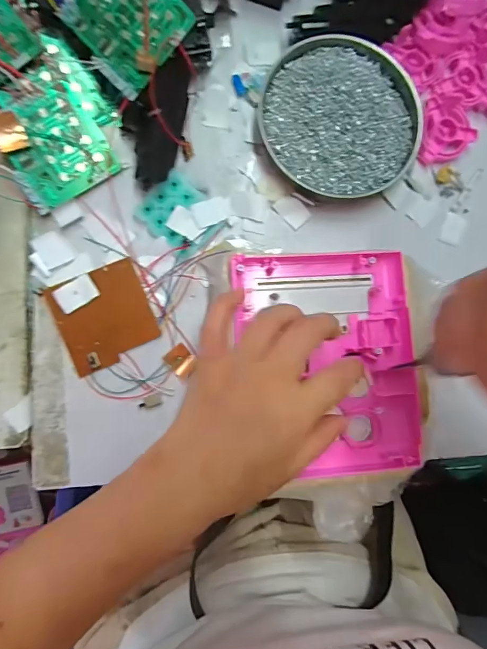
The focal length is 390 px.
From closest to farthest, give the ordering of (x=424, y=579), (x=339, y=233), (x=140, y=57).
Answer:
(x=140, y=57) < (x=339, y=233) < (x=424, y=579)

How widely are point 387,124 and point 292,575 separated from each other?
1.289 feet

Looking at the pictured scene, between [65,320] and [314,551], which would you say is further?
[314,551]

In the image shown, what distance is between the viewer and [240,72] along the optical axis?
0.34 metres

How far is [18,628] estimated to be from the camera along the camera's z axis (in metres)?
0.21

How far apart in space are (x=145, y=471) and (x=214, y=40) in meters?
0.35

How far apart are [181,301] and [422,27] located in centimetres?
31.6

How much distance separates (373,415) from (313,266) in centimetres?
12.3

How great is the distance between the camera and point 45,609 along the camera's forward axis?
0.21m

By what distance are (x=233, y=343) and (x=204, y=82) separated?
237mm

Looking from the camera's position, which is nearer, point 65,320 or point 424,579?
point 65,320

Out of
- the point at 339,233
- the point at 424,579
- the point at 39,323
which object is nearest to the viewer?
the point at 39,323

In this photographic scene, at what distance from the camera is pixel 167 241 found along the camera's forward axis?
31.4 cm

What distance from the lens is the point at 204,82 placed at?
33.4cm

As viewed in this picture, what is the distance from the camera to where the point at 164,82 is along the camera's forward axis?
300 mm

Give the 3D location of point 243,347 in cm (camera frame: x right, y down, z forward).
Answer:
(0.0, 1.4, 24.1)

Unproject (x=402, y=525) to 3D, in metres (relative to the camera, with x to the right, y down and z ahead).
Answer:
(0.174, 0.219, 0.426)

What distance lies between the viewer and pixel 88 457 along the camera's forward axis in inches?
12.12

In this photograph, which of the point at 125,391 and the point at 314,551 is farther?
the point at 314,551

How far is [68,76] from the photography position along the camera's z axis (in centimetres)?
30.1

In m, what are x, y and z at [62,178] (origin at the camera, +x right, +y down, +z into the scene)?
(-0.141, -0.114, 0.305)

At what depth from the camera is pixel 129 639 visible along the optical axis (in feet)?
1.11

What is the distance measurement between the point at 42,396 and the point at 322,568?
0.28 metres
